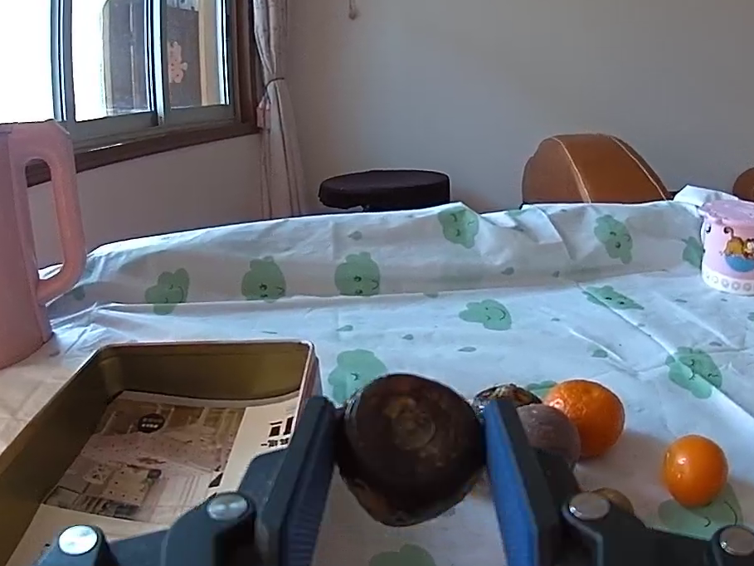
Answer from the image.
open gripper how much for the dark brown round fruit at [411, 454] (inches)?
=> 1.3 in
Which of these two is further from the camera: the dark brown round fruit at [411, 454], the pink cartoon cup at [738, 233]?
=> the pink cartoon cup
